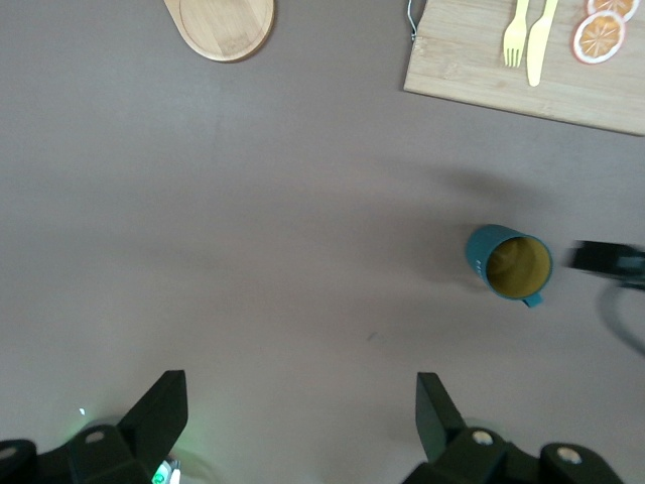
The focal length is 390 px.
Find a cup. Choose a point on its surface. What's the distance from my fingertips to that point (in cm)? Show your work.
Where the fingertips would meet: pixel (301, 394), depth ≈ 16.4 cm
Cup: pixel (511, 261), depth ≈ 54.4 cm
Ahead = object depth − fingertip depth = 54.4 − 16.4 = 38.0 cm
Right of the fingertips ≈ 27.0 cm
Down from the fingertips ≈ -4.1 cm
Total distance = √(ahead² + right² + down²) = √(38.0² + 27.0² + (-4.1)²) = 46.8 cm
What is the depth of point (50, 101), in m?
0.573
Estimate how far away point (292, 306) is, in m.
0.606
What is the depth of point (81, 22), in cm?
54.7
